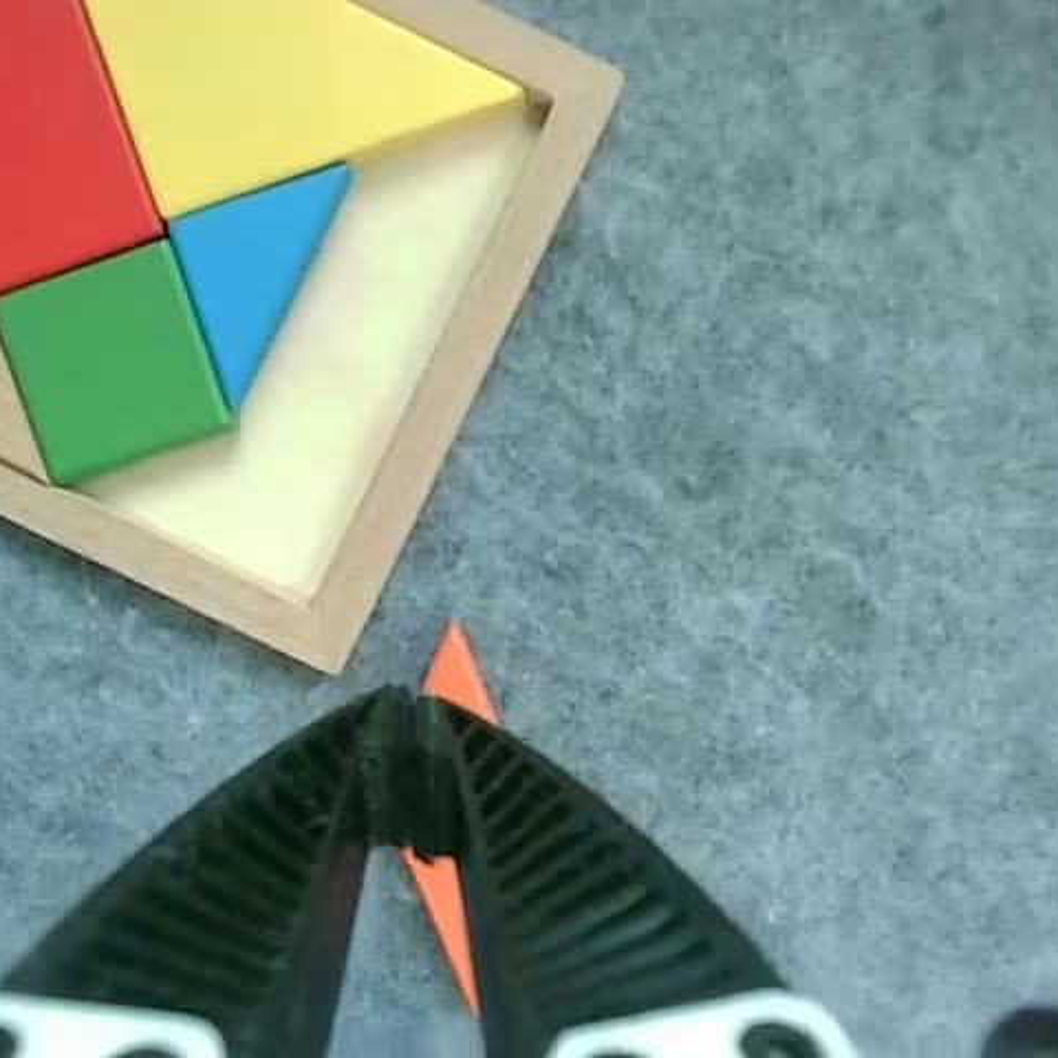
Considering only the image's vertical axis, the way the red triangle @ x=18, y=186 lies from the green square is up.
For the green square to be centred across the width of the image, it must move to the right.
